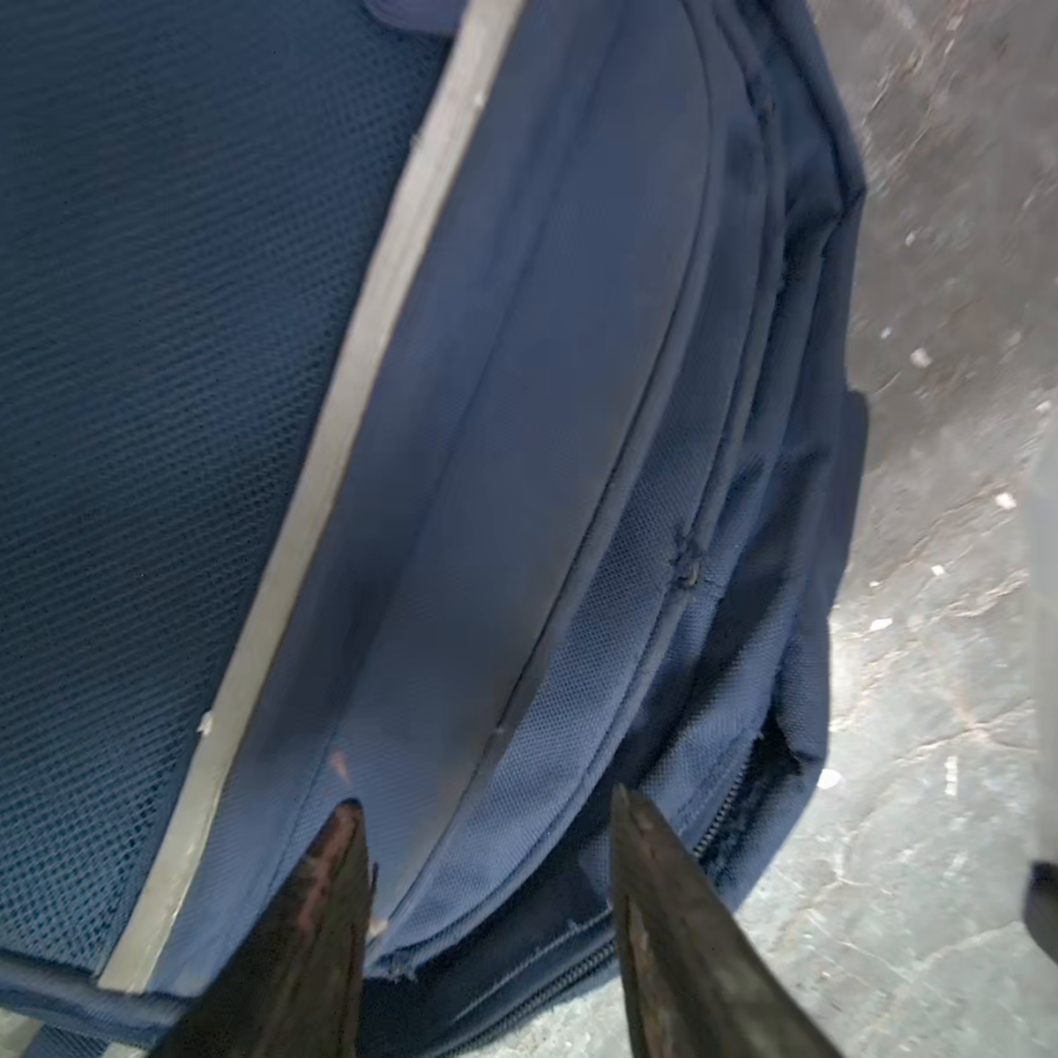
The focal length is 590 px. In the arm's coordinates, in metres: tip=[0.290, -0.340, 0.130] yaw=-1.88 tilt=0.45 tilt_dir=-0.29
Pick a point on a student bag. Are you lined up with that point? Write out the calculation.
Student bag: at (14, 413)
Spot straight below the gripper: (489, 757)
Offset right in the picture ≈ -0.091 m
Offset up in the picture ≈ 0.068 m
Picture right, in the arm's axes = (cos(yaw), sin(yaw)) = (cos(-1.88), sin(-1.88)) = (-0.304, -0.953)
Picture up, in the arm's axes = (-sin(yaw), cos(yaw)) = (0.953, -0.304)
Move = offset right × picture right + offset up × picture up = -0.091 × (-0.304, -0.953) + 0.068 × (0.953, -0.304) = (0.092, 0.066) m
Target = tip + move = (0.290, -0.340) + (0.092, 0.066) = (0.382, -0.274) m
Length of the move = √(0.092² + 0.066²) = 0.113 m
Lined up (within 0.02 m)? 0.113 ≥ 0.02, so no
